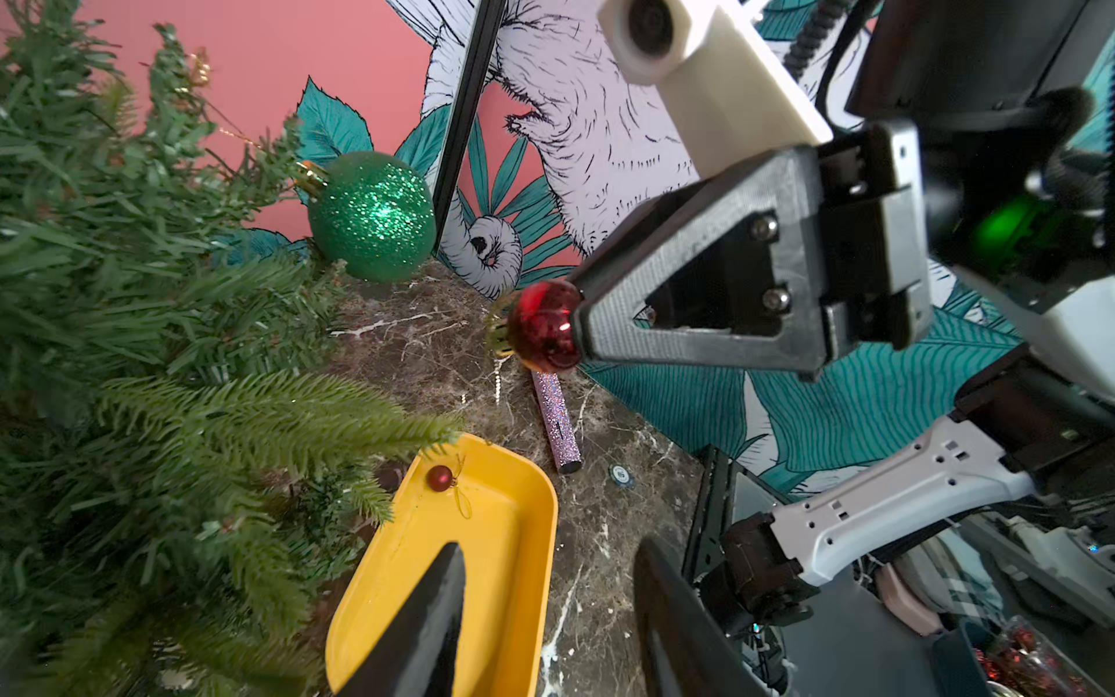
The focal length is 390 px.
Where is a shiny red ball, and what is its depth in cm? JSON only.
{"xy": [540, 323], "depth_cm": 10.4}
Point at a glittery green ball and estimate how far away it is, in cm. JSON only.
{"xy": [373, 211], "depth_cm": 17.1}
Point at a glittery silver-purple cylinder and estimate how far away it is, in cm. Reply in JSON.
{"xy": [547, 388], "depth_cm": 62.6}
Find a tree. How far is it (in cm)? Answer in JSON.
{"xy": [187, 458], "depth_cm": 12.8}
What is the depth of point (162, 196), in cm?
12.4
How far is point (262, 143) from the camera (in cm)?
14.3
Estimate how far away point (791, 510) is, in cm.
40.0
